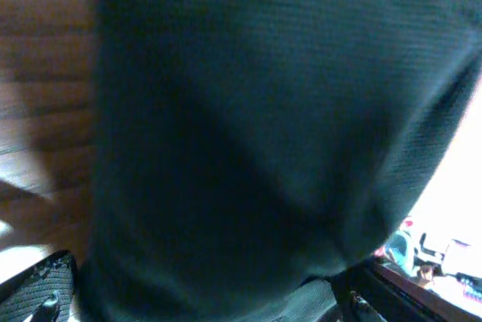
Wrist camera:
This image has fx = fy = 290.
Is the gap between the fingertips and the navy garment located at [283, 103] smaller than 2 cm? No.
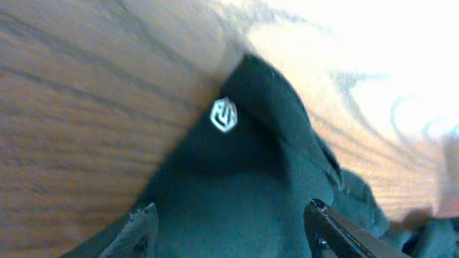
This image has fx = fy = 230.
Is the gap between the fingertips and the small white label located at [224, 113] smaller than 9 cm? Yes.
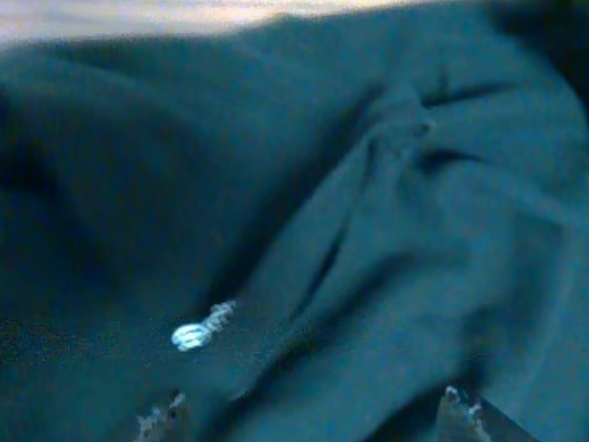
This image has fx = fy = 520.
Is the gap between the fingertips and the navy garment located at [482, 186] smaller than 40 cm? Yes.
